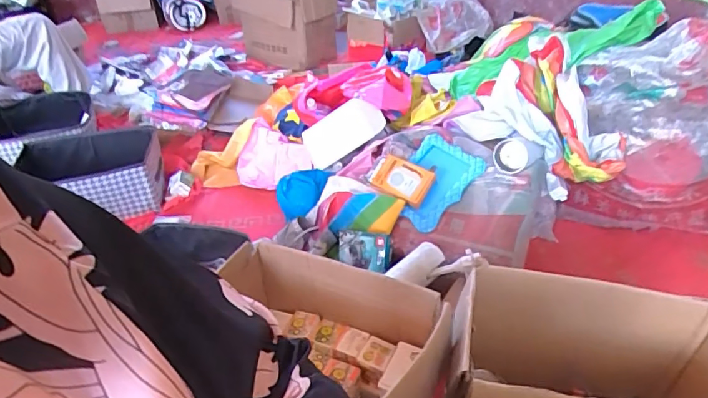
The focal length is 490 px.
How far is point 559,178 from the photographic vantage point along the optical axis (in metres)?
1.207

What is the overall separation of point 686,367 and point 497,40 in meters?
1.063

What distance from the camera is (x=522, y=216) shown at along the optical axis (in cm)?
106.8

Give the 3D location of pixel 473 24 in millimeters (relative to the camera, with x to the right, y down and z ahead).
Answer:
(664, -973, 2724)

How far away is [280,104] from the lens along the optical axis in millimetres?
1998

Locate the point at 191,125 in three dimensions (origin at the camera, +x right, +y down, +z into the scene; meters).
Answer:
(-0.686, -0.312, 2.067)

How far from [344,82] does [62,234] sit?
4.346ft

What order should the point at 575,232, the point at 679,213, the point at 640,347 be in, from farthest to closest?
the point at 575,232
the point at 679,213
the point at 640,347

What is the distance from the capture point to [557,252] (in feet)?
4.384

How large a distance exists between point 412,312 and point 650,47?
33.43 inches

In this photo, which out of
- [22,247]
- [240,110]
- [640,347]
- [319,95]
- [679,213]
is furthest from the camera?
[240,110]

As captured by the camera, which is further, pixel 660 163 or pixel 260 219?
pixel 260 219

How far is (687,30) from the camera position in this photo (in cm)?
100.2

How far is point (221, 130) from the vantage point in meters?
2.083

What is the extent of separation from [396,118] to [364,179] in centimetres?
33.7

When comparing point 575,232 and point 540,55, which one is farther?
point 575,232

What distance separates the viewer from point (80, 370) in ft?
0.572

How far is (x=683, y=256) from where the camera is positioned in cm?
127.4

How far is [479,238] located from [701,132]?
0.538m

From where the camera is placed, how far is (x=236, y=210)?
161.5 centimetres

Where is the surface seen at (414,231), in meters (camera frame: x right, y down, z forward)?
(0.140, 0.074, 1.136)

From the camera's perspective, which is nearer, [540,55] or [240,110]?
[540,55]

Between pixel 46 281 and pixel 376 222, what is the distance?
3.357 ft
